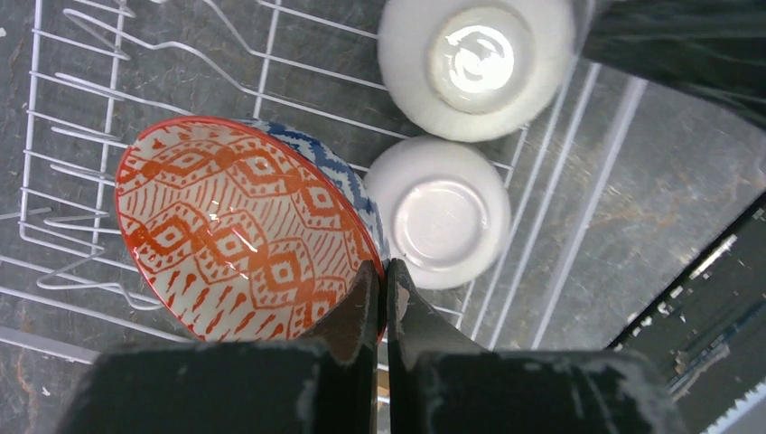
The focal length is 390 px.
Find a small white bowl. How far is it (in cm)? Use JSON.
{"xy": [432, 180], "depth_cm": 23.6}
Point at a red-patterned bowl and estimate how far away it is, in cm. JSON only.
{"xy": [246, 235], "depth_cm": 19.3}
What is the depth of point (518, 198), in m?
0.312
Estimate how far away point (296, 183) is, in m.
0.174
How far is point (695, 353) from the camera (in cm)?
33.1
